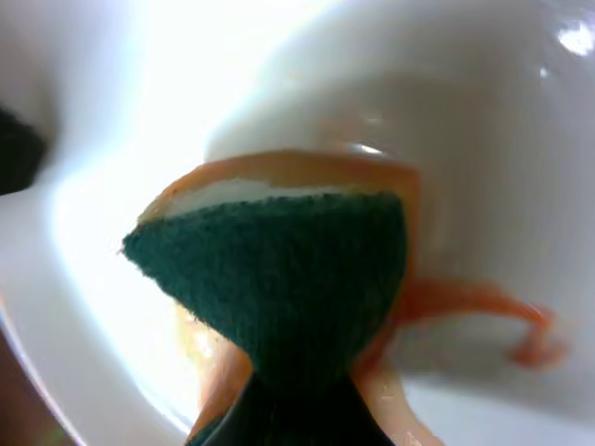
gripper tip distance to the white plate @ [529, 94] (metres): 0.075
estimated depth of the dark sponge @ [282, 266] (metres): 0.070
